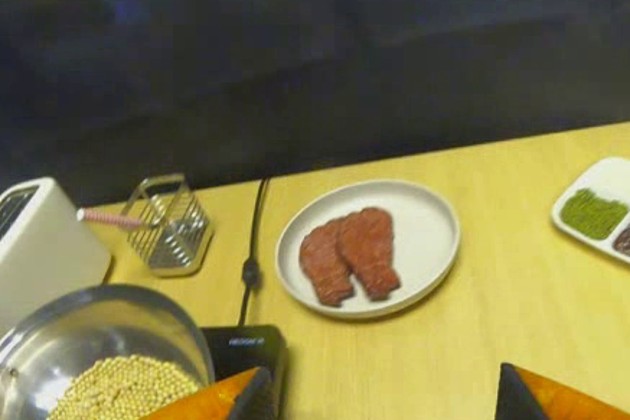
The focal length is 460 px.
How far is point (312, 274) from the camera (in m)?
0.488
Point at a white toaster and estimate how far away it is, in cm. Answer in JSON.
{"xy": [20, 254], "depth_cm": 40.4}
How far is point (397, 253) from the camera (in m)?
0.513
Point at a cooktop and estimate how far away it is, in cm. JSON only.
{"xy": [248, 344], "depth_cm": 37.4}
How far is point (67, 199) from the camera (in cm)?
50.3
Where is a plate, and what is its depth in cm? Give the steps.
Location: (427, 211)
Edges: (274, 250), (459, 250)
Apparent size = 459 − 274 = 185 px
Actual size ≈ 21.1 cm
Distance = focal length × actual size ÷ apparent size = 460 × 21.1 ÷ 185 = 52.5 cm
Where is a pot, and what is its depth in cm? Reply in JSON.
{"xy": [33, 362], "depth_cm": 30.3}
